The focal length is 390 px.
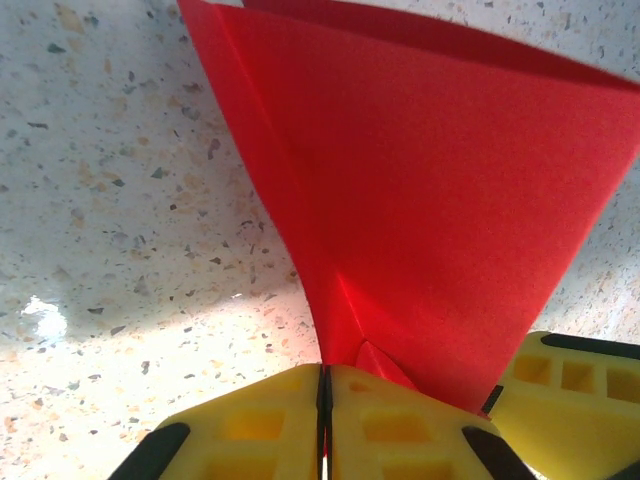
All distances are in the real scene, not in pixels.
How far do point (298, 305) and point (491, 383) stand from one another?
0.057 meters

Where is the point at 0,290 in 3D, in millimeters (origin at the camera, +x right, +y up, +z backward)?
(-70, -11, -85)

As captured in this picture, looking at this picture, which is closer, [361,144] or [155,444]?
[155,444]

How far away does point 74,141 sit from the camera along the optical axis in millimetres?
81

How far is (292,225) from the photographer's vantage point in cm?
10.4

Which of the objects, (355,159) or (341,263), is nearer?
(355,159)

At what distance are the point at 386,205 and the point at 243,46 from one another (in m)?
0.045

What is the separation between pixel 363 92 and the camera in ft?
0.237

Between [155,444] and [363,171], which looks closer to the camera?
[155,444]

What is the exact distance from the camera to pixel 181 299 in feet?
0.339

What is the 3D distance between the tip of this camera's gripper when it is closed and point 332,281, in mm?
27

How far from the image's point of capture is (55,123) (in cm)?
7.8

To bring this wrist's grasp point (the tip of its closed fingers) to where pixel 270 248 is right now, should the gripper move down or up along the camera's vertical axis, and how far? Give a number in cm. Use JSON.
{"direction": "up", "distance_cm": 3.2}

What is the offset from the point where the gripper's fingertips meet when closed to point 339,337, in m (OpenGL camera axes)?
(0.004, 0.006, -0.018)

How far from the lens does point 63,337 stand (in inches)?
3.70

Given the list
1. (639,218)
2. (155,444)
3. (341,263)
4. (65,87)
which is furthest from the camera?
(639,218)

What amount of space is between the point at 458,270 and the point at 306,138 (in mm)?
44

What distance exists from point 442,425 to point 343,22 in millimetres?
71

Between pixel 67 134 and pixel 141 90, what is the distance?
0.058 feet

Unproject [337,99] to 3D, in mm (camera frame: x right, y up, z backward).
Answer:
(3, 28, -76)

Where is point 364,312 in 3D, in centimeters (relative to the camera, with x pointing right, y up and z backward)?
(1.3, -2.1, -11.2)

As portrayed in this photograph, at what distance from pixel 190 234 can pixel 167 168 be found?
0.057 ft

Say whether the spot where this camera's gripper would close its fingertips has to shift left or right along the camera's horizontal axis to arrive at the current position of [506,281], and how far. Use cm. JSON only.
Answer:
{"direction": "right", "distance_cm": 3.6}

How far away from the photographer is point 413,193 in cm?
7.9

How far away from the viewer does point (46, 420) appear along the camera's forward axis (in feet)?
0.327

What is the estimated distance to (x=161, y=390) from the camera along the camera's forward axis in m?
0.110

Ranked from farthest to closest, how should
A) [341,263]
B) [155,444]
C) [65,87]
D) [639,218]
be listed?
[639,218] → [341,263] → [65,87] → [155,444]
